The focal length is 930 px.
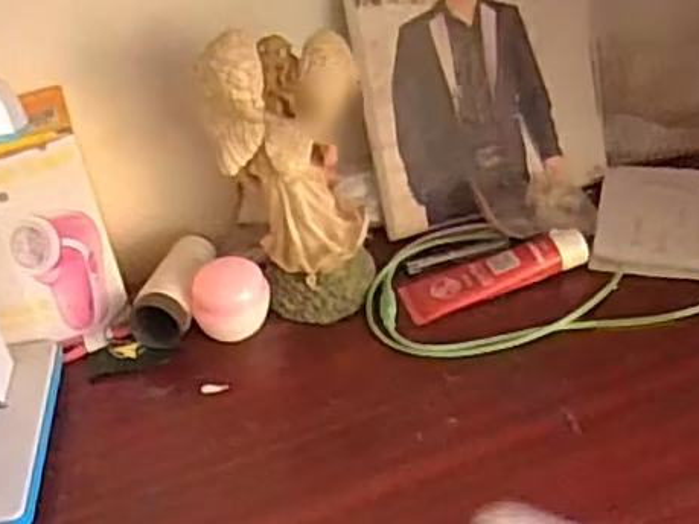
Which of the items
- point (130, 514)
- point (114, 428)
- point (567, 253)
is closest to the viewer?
point (130, 514)

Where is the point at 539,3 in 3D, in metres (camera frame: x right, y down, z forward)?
(0.149, -0.203, 0.738)

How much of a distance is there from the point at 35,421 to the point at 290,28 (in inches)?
13.93

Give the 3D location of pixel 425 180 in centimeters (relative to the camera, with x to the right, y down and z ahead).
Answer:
(6.0, -6.5, 74.1)

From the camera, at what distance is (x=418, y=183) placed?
0.741m

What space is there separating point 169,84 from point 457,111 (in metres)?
0.228

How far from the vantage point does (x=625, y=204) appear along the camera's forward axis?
76.9 centimetres

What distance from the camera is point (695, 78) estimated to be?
0.809 meters

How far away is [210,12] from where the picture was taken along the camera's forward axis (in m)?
0.720

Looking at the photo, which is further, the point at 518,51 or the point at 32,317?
the point at 518,51

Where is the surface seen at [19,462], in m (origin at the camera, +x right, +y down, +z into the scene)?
(-0.210, 0.128, 0.583)

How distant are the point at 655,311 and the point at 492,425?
0.162m

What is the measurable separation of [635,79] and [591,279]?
20.9cm

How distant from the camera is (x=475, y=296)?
2.259ft

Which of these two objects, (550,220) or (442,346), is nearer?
(442,346)

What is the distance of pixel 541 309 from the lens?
26.88 inches

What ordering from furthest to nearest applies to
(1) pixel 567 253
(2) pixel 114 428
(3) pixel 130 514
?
1. (1) pixel 567 253
2. (2) pixel 114 428
3. (3) pixel 130 514

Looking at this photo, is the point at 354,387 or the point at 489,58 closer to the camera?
the point at 354,387

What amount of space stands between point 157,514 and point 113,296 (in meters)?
0.187

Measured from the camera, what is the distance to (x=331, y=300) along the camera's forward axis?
69.0 centimetres

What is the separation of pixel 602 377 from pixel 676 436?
0.059m

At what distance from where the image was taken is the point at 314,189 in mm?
678

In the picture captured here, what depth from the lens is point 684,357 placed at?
62.2cm
